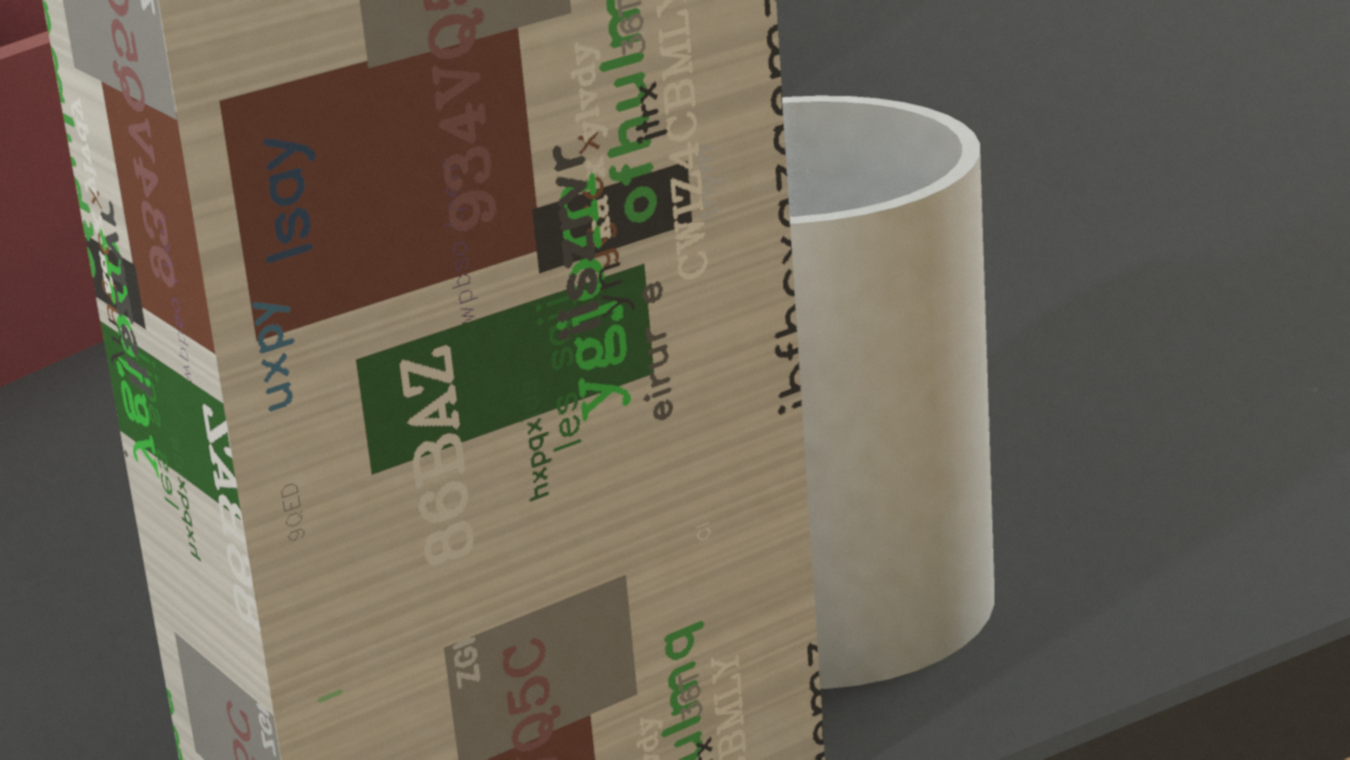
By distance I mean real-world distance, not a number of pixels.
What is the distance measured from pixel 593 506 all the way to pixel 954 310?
0.090m

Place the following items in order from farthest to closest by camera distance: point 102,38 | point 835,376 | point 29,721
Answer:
1. point 29,721
2. point 835,376
3. point 102,38

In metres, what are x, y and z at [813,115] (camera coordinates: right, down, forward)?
(0.026, -0.049, 0.495)

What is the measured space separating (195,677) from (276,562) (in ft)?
0.130

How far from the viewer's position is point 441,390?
14.78 inches

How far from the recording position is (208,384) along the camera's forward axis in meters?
0.358

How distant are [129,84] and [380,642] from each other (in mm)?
88

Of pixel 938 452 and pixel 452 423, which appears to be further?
pixel 938 452

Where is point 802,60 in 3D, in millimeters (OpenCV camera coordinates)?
(38, -96, 806)

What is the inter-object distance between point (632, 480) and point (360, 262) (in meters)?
0.061

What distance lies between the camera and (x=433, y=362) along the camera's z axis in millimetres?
373

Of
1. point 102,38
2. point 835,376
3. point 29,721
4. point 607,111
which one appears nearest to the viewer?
point 102,38

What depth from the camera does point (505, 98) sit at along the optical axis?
36.7 centimetres

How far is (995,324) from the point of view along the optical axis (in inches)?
24.18

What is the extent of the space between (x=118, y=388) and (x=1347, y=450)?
10.48 inches

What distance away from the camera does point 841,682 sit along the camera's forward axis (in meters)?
0.473

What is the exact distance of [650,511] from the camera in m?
0.404

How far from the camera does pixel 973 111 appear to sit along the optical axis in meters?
0.751

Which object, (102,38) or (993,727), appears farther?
(993,727)

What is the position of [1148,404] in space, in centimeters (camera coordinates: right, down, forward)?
(10.1, 0.5, 56.9)

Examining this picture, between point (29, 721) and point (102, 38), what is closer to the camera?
point (102, 38)

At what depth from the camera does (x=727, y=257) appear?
398 millimetres

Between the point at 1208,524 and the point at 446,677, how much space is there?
18.7cm
